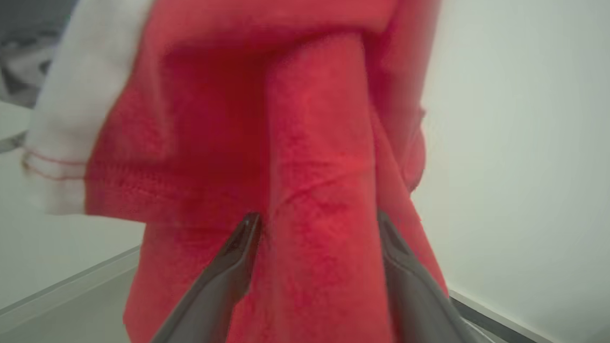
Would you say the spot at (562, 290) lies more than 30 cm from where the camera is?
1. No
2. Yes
2
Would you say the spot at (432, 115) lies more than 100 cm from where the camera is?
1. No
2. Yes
1
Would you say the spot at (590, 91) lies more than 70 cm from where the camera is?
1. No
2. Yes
1
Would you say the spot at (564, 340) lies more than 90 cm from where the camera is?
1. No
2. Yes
1
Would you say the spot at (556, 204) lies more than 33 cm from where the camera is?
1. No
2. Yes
2
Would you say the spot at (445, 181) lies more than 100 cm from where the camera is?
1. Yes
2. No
2
